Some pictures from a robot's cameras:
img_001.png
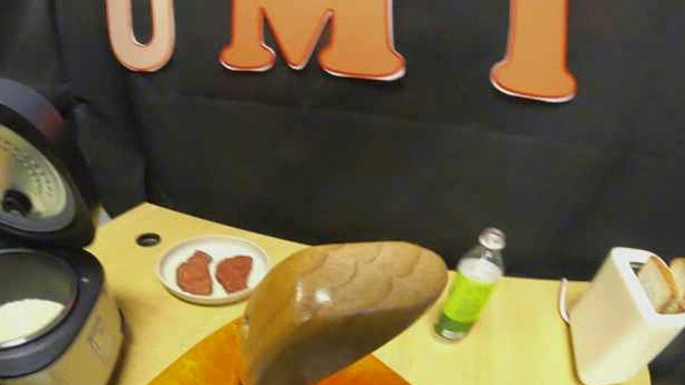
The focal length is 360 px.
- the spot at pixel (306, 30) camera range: 59.9 cm.
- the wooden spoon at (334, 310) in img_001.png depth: 6.6 cm.
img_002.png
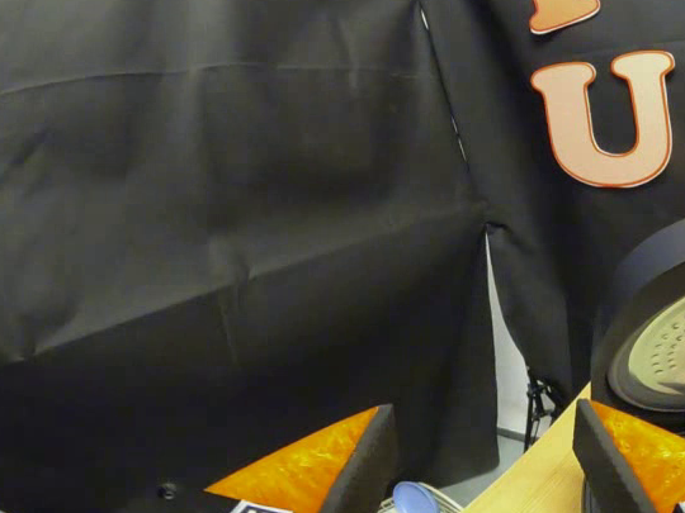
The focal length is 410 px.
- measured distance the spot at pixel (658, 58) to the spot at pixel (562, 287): 71.7 cm.
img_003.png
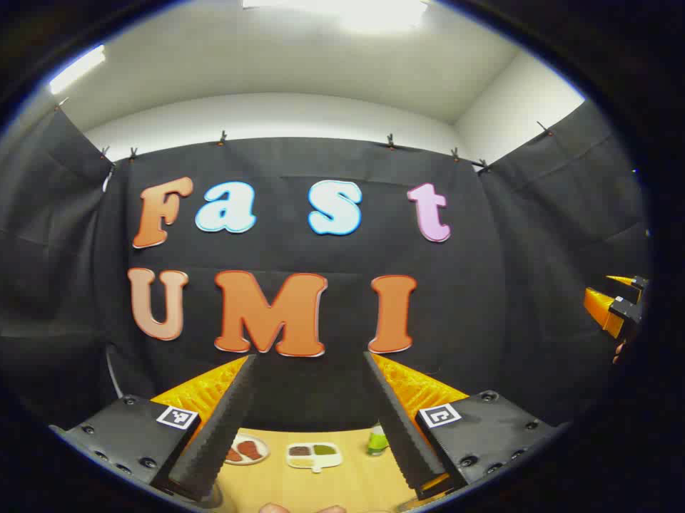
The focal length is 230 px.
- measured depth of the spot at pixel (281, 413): 60.1 cm.
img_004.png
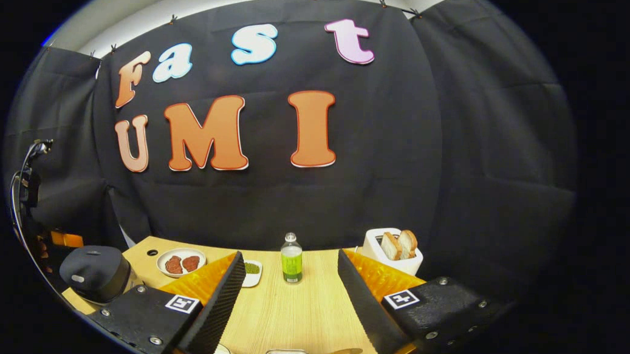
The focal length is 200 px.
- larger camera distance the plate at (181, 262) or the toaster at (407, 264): The plate.
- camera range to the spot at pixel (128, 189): 69.8 cm.
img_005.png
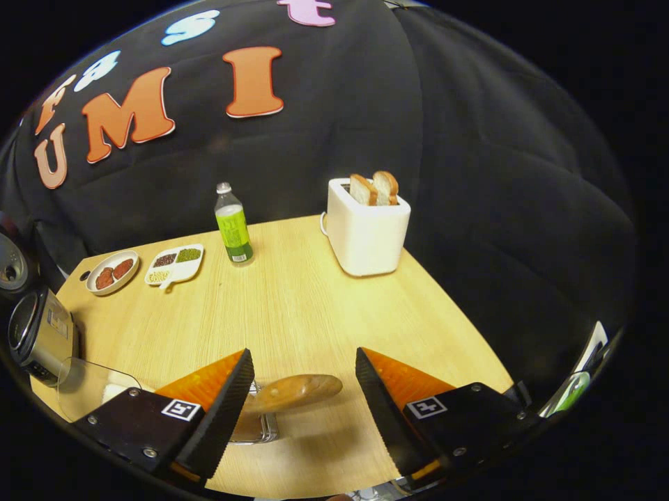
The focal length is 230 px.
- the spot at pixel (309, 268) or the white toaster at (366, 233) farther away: The spot at pixel (309, 268).
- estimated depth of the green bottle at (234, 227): 42.9 cm.
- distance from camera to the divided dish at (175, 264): 45.7 cm.
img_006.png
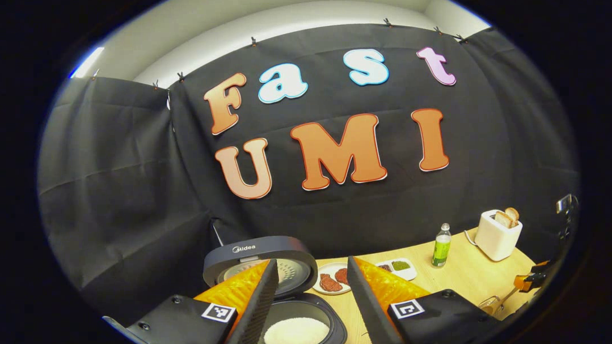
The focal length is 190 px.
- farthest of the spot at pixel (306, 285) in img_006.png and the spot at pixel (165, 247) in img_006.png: The spot at pixel (165, 247) in img_006.png.
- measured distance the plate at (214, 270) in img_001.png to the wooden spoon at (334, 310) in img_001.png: 58.9 cm.
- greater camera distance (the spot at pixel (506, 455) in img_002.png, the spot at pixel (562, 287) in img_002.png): The spot at pixel (506, 455) in img_002.png.
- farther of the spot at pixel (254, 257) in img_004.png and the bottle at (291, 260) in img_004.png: The spot at pixel (254, 257) in img_004.png.
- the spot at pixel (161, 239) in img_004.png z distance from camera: 69.8 cm.
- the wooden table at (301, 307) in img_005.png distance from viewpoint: 38.3 cm.
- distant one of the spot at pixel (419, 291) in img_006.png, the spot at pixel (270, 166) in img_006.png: The spot at pixel (270, 166) in img_006.png.
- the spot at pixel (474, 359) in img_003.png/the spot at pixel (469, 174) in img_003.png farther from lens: The spot at pixel (469, 174) in img_003.png.
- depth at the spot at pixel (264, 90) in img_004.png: 64.5 cm.
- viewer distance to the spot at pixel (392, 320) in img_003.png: 74.8 cm.
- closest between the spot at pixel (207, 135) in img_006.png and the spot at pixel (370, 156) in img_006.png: The spot at pixel (370, 156) in img_006.png.
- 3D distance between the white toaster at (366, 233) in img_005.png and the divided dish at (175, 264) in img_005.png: 46.3 cm.
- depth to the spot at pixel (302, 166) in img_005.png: 66.4 cm.
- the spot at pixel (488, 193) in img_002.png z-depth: 100.6 cm.
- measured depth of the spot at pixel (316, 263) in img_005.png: 49.5 cm.
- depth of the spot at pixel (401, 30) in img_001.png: 56.6 cm.
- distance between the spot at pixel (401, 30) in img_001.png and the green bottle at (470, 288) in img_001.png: 48.7 cm.
